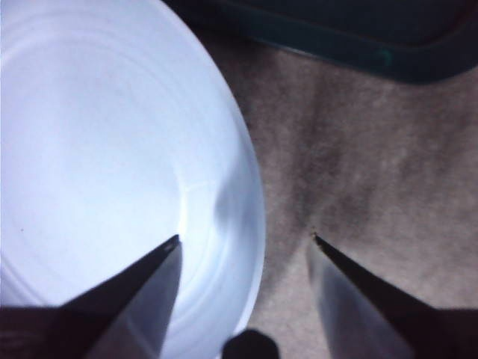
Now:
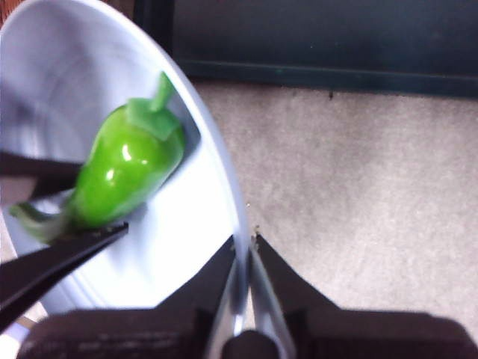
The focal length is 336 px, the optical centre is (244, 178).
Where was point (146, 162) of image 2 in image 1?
out of view
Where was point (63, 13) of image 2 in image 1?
out of view
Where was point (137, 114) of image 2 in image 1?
out of view
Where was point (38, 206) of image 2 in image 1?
out of view
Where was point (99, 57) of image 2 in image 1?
out of view
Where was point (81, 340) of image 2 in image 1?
on the gripper
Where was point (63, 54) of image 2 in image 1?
out of view
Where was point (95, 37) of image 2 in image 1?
out of view
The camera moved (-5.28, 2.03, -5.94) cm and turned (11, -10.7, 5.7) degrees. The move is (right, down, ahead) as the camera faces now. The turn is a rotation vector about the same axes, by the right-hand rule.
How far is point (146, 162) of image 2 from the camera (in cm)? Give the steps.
In image 1: out of view, so can't triangulate
Depth ≈ 14.0 cm
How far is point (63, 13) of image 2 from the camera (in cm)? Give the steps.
In image 1: out of view, so can't triangulate
Depth ≈ 14.2 cm
